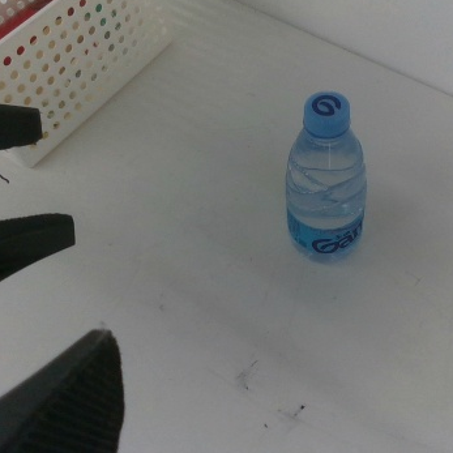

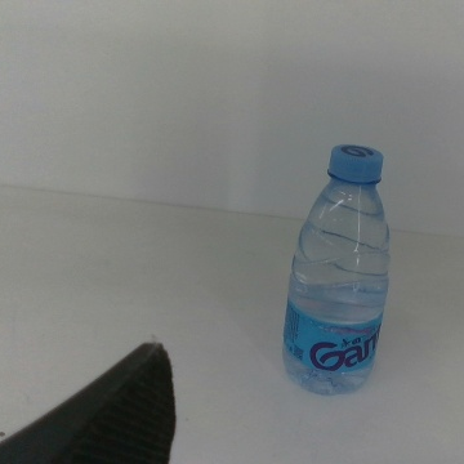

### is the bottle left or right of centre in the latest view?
Right.

